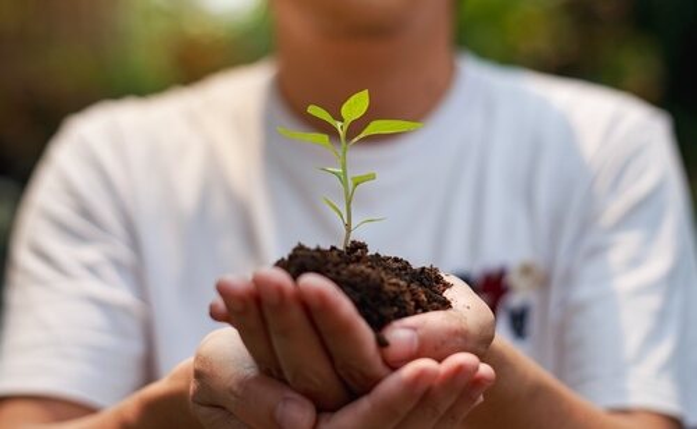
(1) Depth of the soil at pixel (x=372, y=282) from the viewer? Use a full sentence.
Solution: The estimated depth of the soil at pixel (x=372, y=282) from the camera is 97.7cm.
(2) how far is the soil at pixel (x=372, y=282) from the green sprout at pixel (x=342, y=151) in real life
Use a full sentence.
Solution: The straight-line distance between the green sprout at pixel (x=342, y=151) and the soil at pixel (x=372, y=282) is 13.0cm.
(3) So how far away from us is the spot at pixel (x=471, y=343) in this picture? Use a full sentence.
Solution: Looking through the camera, the spot at pixel (x=471, y=343) is about 100.2cm away.
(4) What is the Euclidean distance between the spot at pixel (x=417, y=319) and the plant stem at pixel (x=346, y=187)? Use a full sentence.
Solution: The segment joining the spot at pixel (x=417, y=319) and the plant stem at pixel (x=346, y=187) has a length of 11.0cm.
